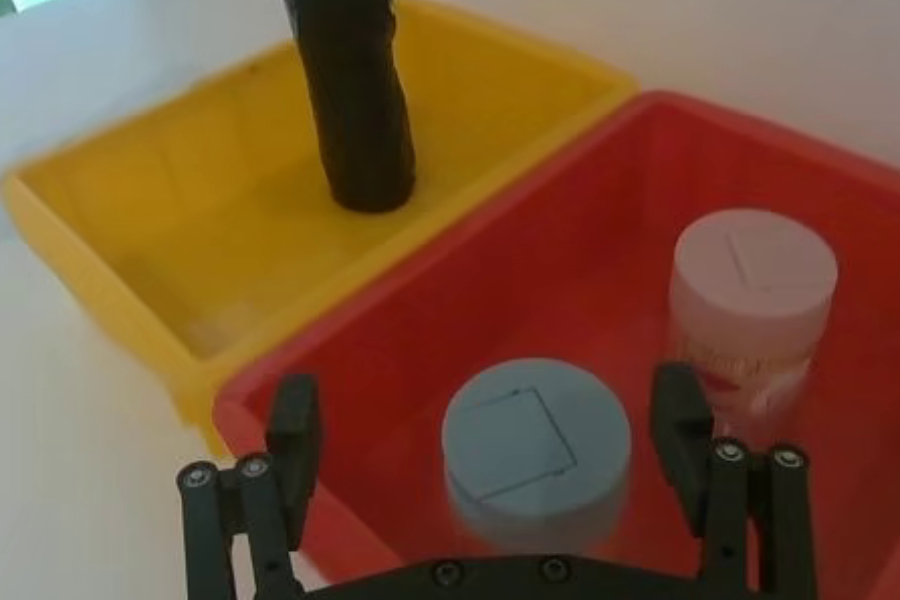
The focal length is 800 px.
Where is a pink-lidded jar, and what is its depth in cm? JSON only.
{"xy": [755, 277], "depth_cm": 26.0}
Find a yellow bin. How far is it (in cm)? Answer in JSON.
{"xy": [190, 221], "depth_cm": 43.4}
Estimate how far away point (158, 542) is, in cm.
29.2
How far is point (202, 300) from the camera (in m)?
0.392
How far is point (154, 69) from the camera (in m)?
0.601
